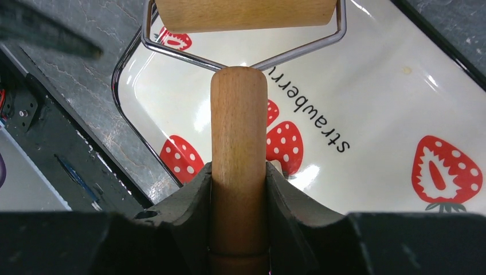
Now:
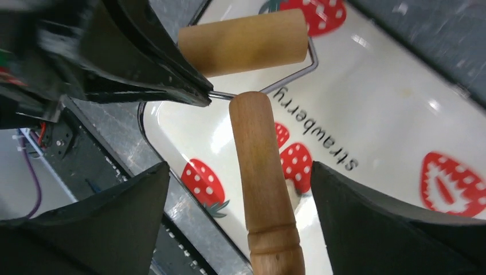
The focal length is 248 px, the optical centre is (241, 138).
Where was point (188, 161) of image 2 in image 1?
[168, 138]
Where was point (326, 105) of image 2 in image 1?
[321, 80]
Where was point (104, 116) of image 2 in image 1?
[73, 85]
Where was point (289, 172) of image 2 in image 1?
[276, 152]
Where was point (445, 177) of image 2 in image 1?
[439, 162]
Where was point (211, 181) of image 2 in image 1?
[193, 159]
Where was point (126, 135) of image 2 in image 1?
[99, 107]
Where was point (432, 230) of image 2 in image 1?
on the gripper
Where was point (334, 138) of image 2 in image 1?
[327, 118]
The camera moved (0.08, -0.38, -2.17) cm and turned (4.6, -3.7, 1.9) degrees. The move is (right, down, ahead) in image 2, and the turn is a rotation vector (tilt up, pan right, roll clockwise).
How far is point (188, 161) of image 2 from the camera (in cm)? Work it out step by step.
Match in image 1: (168, 138)
Lens distortion: small
With the camera's turn undone = (168, 138) rotated by (-4.6, 3.7, -1.9) degrees = (185, 160)
Parallax in x = 185 - 188 = -3 px, too small to triangulate
Estimated depth: about 31.6 cm
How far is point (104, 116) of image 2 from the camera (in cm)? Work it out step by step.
Match in image 1: (73, 85)
Lens distortion: small
With the camera's turn undone = (73, 85) rotated by (-4.6, 3.7, -1.9) degrees = (96, 112)
Parallax in x = 96 - 104 = -8 px, too small to triangulate
Estimated depth: about 37.7 cm
